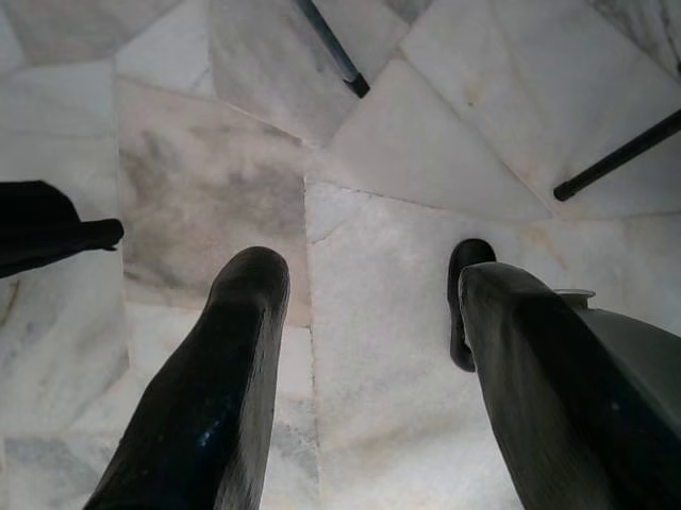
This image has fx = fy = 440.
Query: Of the point at column 474, row 316 and the point at column 419, row 240, which lies nearer to the camera?
Result: the point at column 474, row 316
Query: Would you say the point at column 471, row 459 sits under 400 mm away from the camera?
Result: no
Query: In three-dimensional space, how far apart are the point at column 471, row 459 and the point at column 342, row 158, in mm?
Result: about 491 mm
Query: Where along the depth axis is the point at column 363, row 243, counting from the camera, in mm?
Result: about 650 mm
Query: What's the z-distance of the point at column 342, row 158 from the camera, in mm?
Result: about 655 mm
